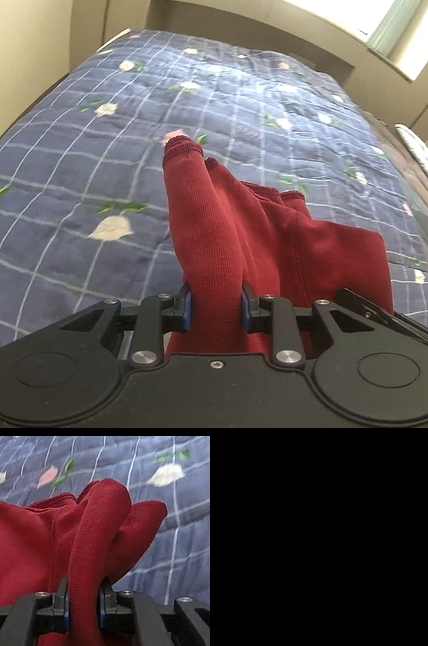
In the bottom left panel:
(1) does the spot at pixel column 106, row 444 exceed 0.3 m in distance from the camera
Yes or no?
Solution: Yes.
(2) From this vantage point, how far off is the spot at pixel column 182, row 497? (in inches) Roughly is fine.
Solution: 12 in.
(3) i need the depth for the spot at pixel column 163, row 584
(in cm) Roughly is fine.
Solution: 26 cm.
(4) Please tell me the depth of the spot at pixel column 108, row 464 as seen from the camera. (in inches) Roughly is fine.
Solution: 17 in.
